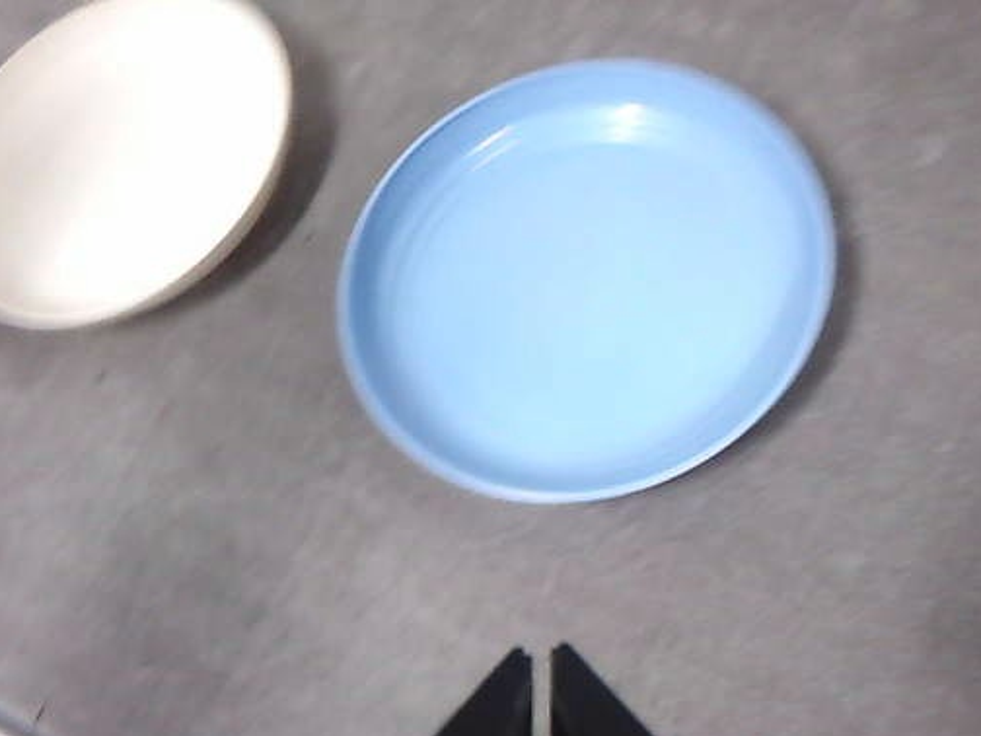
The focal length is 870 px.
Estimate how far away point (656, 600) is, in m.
0.329
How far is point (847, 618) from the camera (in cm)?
31.1
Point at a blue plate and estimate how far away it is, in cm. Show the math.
Position in the image: (588, 271)
Endpoints: (359, 395), (812, 168)
Size in the image = √((812 - 359)² + (395 - 168)²) = 507 px
Actual size ≈ 20.0 cm
Depth = focal length · actual size / size in the image = 870 · 20.0 / 507 = 34.3 cm
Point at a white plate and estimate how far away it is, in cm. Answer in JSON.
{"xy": [113, 160], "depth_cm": 45.8}
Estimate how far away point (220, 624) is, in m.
0.367
